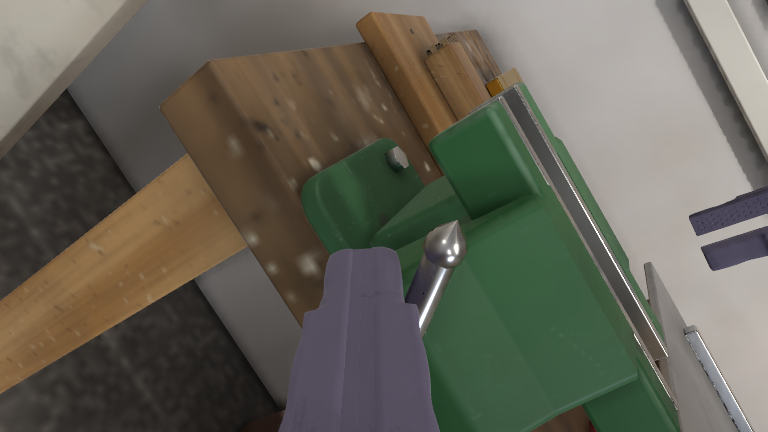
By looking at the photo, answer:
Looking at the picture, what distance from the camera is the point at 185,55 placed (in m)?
1.07

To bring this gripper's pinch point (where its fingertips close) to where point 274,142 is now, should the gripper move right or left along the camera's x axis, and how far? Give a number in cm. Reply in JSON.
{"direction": "left", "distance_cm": 5.3}

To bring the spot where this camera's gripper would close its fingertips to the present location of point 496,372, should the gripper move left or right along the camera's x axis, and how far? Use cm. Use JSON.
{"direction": "right", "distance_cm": 4.6}

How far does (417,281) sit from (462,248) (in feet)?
0.06

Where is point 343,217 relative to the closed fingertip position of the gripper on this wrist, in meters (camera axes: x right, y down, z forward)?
(-0.016, -0.017, 0.118)

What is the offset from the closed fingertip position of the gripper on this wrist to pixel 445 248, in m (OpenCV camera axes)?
(0.023, -0.009, -0.025)

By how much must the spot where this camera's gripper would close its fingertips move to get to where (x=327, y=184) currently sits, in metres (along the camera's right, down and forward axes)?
(-0.024, -0.035, 0.119)

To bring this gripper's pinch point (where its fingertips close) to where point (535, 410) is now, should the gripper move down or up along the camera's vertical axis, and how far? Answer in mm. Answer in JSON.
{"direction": "down", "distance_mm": 52}

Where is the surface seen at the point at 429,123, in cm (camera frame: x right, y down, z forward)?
(3.8, -7.8, 44.9)

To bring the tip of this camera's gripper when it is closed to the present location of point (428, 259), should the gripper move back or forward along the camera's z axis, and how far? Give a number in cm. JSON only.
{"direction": "back", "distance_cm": 2.0}

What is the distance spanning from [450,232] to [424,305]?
0.078ft

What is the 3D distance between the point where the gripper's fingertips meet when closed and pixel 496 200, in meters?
0.06

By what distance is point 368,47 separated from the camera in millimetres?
450

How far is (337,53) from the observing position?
0.40 meters

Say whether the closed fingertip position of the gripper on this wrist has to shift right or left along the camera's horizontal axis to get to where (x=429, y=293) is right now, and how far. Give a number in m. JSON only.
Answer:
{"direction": "right", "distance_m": 0.019}

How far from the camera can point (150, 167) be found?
1.21 metres

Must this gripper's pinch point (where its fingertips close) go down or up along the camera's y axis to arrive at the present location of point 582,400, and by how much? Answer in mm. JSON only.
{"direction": "down", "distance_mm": 48}

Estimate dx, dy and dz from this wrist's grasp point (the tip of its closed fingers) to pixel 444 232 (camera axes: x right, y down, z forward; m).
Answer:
(0.022, -0.013, -0.023)

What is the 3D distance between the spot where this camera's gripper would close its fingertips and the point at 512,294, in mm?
54
